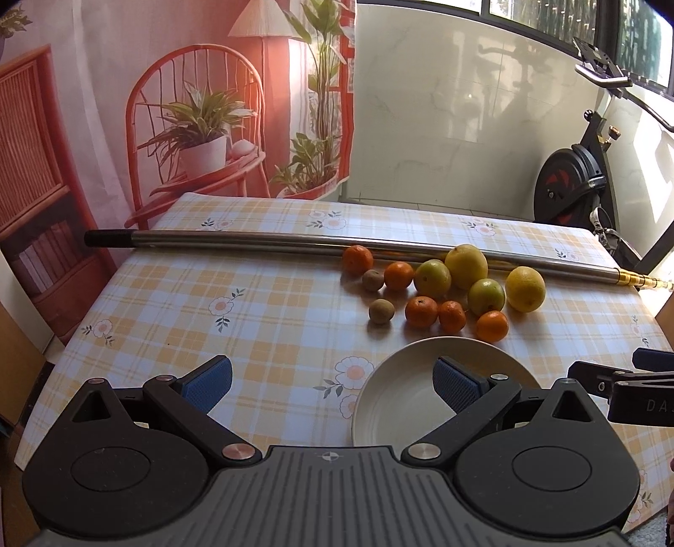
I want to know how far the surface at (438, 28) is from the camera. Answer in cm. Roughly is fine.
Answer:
93 centimeters
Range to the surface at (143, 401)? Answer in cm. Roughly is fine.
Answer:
8 centimeters
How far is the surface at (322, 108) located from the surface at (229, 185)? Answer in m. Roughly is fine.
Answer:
0.45 meters
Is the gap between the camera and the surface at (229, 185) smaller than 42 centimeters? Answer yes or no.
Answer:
no
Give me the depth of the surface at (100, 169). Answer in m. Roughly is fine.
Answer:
0.47 meters
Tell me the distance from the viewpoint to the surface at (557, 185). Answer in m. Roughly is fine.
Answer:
1.06 meters
